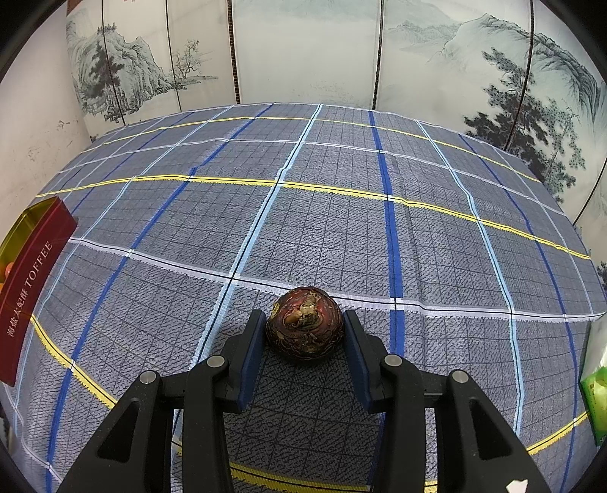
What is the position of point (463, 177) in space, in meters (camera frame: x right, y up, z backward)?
(0.214, 0.104, -0.237)

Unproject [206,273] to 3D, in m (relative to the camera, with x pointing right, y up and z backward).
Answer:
(-0.063, -0.012, -0.148)

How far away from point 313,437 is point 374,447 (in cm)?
3.1

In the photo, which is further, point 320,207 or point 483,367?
point 320,207

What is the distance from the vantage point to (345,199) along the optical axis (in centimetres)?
19.6

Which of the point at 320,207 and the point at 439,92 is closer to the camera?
the point at 320,207

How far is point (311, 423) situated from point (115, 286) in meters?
0.168

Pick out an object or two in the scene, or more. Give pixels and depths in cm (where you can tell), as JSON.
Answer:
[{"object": "dark mottled brown fruit", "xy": [305, 326], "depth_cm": 10.0}, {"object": "checked tablecloth", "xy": [323, 228], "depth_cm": 17.3}, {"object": "green packet", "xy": [596, 398]}]

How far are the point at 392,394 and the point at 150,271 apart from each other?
0.559 ft

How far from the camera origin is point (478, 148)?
12.99 inches

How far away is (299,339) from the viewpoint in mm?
100

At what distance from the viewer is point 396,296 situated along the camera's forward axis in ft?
0.441

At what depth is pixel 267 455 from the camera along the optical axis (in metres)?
0.080

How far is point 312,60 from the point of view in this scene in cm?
56.1

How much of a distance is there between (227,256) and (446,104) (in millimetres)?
797

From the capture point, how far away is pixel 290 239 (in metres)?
0.167

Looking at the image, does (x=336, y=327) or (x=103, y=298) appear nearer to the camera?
(x=336, y=327)

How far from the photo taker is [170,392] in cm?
6.2
